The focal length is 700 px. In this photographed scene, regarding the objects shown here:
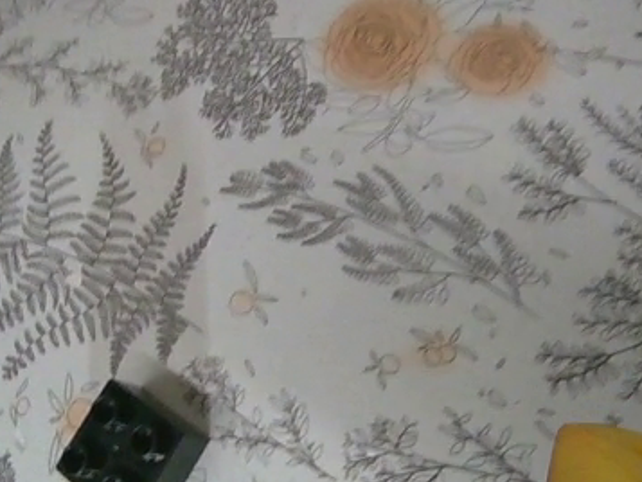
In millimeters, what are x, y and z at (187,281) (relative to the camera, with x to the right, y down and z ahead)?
(-46, 14, 239)

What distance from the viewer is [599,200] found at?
209mm

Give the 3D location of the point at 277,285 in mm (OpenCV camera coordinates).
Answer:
(-14, 14, 229)

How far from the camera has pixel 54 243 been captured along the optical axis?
0.853 ft

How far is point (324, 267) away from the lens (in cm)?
22.6

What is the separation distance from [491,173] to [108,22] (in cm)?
17.6

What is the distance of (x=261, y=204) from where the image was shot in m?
0.240

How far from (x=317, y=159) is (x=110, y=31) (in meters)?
0.119

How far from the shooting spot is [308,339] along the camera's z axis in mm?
220

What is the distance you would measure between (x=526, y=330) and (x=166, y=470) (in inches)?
4.32

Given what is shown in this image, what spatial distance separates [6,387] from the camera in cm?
24.5

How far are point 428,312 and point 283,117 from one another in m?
0.087

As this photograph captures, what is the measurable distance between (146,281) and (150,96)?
0.077m

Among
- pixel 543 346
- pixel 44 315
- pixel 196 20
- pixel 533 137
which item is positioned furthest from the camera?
pixel 196 20

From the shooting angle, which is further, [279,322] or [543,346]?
[279,322]

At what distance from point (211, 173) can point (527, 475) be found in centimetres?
13.9

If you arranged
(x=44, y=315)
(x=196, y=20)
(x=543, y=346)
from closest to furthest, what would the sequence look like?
(x=543, y=346) → (x=44, y=315) → (x=196, y=20)

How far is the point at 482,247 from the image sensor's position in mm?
214

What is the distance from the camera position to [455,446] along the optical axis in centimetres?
19.8

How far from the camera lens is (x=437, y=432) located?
0.201m

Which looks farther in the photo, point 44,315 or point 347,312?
point 44,315

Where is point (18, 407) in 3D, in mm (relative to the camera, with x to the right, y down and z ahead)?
(-106, 59, 241)

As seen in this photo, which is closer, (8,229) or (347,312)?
(347,312)
